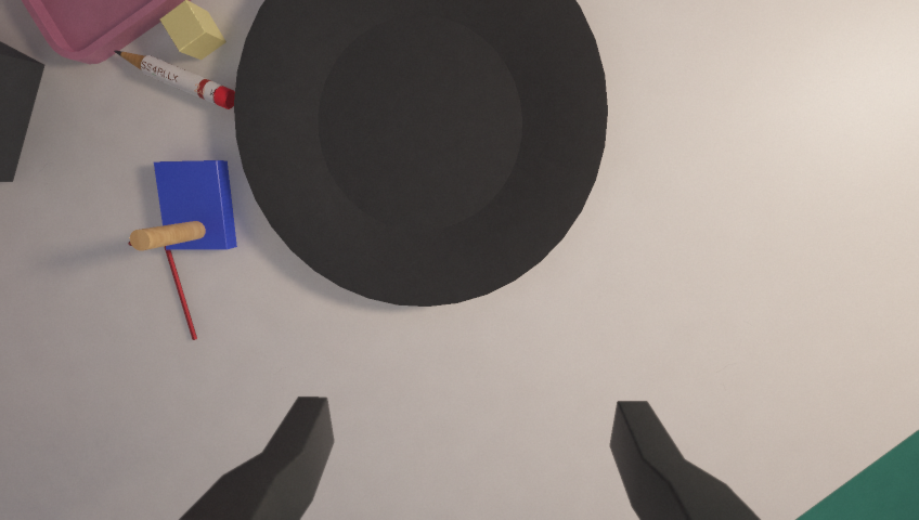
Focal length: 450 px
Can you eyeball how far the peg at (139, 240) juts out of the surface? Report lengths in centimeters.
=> Roughly 5.3 centimeters
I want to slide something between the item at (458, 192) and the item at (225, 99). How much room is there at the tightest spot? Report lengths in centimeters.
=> Roughly 1.1 centimeters
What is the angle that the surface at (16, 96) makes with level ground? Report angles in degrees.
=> Roughly 90 degrees
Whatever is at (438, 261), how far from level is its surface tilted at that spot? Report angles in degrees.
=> Roughly 16 degrees
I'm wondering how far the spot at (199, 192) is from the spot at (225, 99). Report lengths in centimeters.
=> Roughly 6.9 centimeters
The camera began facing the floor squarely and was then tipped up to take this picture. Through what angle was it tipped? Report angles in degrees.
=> Roughly 12 degrees
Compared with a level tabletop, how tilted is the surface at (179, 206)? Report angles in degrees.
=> Roughly 0 degrees
